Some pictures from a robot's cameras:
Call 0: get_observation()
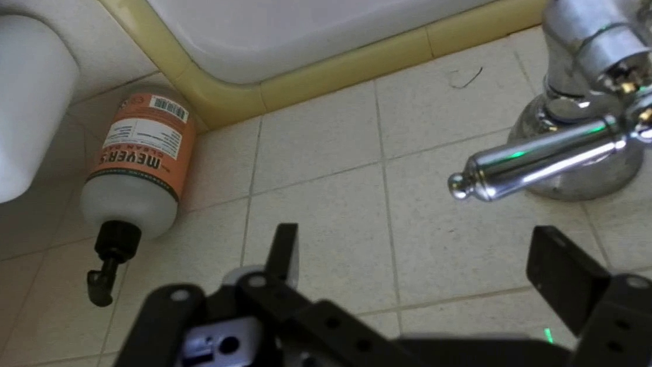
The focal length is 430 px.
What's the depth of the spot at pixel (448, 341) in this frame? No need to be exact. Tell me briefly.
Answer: 4 inches, roughly.
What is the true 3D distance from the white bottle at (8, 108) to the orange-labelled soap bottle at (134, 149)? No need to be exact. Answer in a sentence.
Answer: They're about 3 inches apart.
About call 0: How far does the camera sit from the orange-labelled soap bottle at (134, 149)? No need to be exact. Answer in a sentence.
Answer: I'd say 13 inches.
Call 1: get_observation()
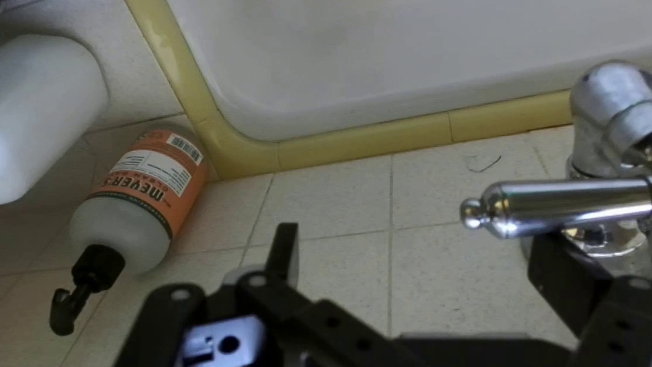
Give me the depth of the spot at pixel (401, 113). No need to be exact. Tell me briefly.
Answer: Looks like 15 inches.
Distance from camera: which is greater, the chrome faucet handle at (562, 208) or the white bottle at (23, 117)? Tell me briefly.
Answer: Farther: the white bottle
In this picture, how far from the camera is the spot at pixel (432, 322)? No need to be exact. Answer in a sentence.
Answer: The depth is 9 inches.
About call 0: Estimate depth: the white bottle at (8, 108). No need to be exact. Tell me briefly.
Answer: Looks like 11 inches.
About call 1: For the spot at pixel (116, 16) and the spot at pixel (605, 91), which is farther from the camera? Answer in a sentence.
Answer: I think the spot at pixel (116, 16).
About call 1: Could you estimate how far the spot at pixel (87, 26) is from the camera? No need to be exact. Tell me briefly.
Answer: Looks like 13 inches.
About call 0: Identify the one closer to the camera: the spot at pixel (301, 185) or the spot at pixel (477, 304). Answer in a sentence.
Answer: The spot at pixel (477, 304) is closer.
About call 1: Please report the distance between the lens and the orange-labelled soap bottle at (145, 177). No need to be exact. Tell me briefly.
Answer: 12 inches from the camera.
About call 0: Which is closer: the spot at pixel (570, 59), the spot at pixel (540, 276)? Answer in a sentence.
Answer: The closer one is the spot at pixel (540, 276).
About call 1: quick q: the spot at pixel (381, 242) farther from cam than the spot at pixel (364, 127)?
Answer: no
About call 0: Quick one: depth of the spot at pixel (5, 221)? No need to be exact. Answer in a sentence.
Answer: It's 18 inches away.
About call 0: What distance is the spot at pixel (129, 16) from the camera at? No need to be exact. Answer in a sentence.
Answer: I'd estimate 13 inches.
